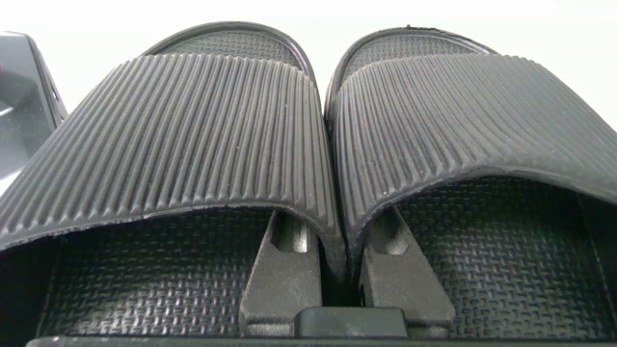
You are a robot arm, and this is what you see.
distance from camera to the surface at column 514, row 34, in inches?
Answer:
12.2
Estimate how far from the lens the surface at column 558, row 33 is. Use inches.
Answer:
11.9
how far the surface at column 569, row 46 from the surface at column 558, row 33
Use inches.
Answer:
0.7
How far is the surface at column 586, row 22 from where the picture was taken, in inches?
Answer:
12.0
How far would I have to move to get from the surface at column 514, row 34 to the surface at column 586, row 22 in a straight line, in inches?
Answer:
2.6
So is the surface at column 569, row 46 further from the camera than 7 inches, would you say?
Answer:
Yes.
